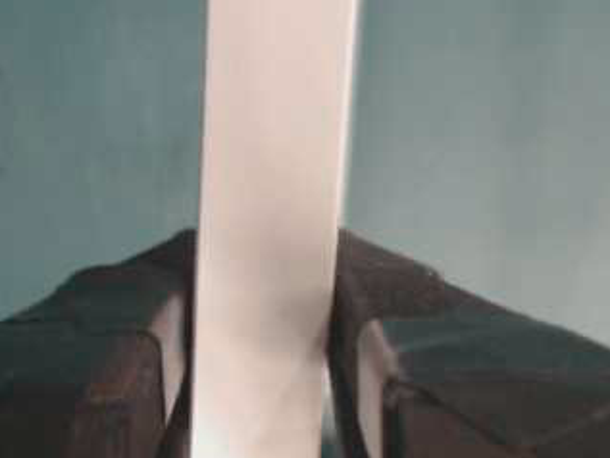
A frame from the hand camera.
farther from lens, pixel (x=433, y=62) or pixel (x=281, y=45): pixel (x=433, y=62)
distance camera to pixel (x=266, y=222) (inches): 5.1
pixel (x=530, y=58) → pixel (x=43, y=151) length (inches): 6.1
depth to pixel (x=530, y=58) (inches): 14.9
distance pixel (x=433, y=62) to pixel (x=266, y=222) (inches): 10.2
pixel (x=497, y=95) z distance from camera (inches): 15.1
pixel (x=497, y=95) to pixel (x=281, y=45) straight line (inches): 10.6
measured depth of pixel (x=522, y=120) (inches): 15.2
